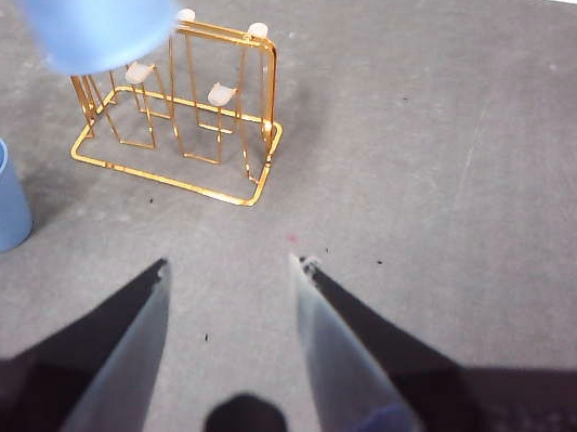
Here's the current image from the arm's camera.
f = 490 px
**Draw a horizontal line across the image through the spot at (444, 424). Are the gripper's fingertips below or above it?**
above

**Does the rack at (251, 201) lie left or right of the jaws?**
right

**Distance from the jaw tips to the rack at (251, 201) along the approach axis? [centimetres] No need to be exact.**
37

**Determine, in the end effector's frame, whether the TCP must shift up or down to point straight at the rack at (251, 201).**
down

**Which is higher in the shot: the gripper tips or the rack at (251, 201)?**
the rack at (251, 201)

